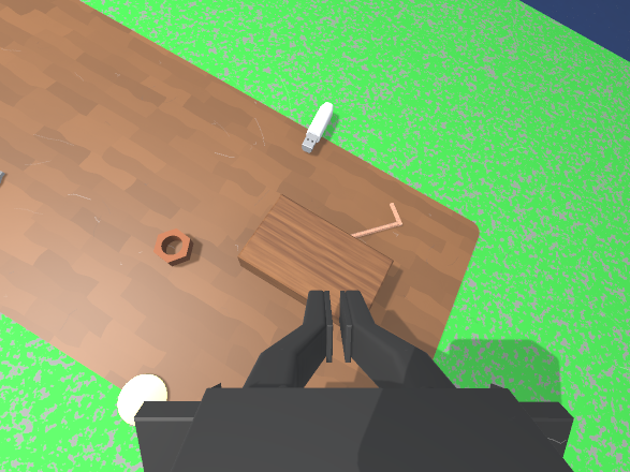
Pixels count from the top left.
### What's the 3D distance the coin at column 140, row 393 to the nut at column 167, row 240, in inches?
approximately 3.4in

### Please estimate how far the hex key at column 383, row 226 lies from the block at column 312, row 256. Measure in inches.
approximately 2.6in

### Going by depth from the camera, is the coin at column 140, row 393 the nearer one relative to the plug at column 318, row 127?
yes

### How far does pixel column 531, row 270 lie from the point of view of this shot, in inches?
approximately 9.3in

### What's the depth to the nut at column 167, row 240, in inches?
approximately 7.8in

### Along the viewing direction, how far away is the hex key at column 383, row 226, in inches?
approximately 8.8in

### Which is farther away in this picture, pixel column 249, row 212 or the block at column 312, row 256?
pixel column 249, row 212

